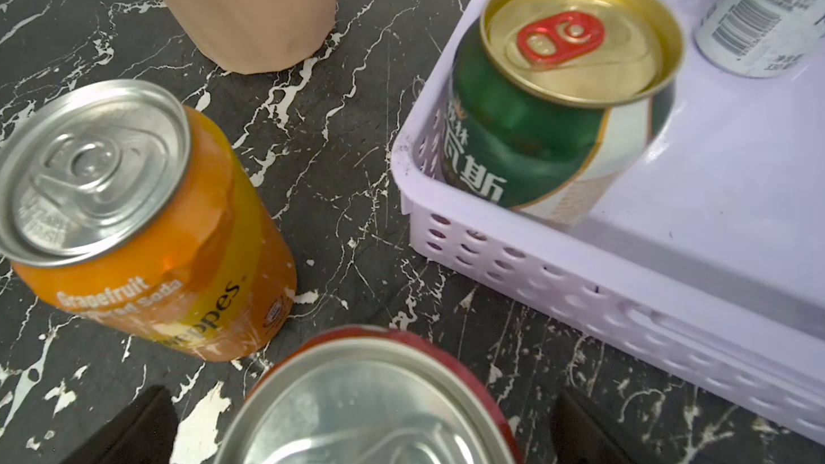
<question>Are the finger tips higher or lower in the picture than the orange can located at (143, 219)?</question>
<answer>lower</answer>
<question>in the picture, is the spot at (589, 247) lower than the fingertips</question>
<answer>no</answer>
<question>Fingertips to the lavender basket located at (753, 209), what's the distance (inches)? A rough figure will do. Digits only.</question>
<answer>9</answer>
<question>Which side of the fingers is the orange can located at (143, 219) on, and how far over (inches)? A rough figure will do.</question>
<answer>left 2</answer>
